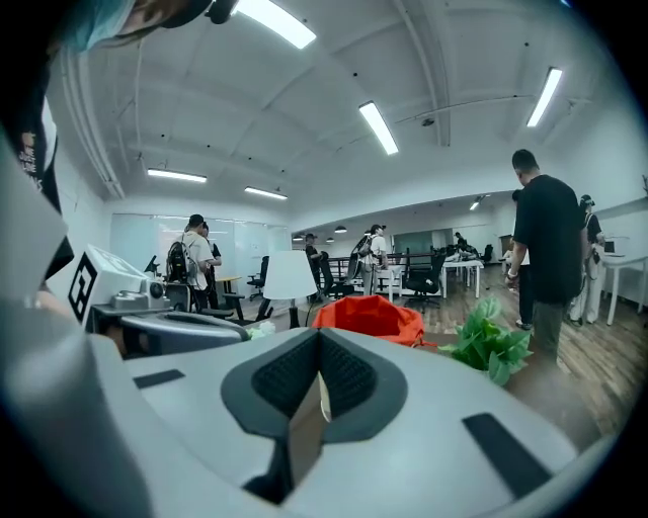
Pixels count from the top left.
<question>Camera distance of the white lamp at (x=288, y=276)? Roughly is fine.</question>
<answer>2 feet, roughly.</answer>
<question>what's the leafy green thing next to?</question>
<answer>it's next to the red-orange bag or bin.</answer>
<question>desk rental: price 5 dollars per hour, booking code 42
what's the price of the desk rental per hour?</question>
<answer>the desk rental is 5 dollars per hour.</answer>
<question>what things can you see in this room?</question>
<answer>people, office chairs, tables, ceiling lights, a leafy green plant, a red-orange bag or bin</answer>
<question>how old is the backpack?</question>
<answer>can't tell from the photo</answer>
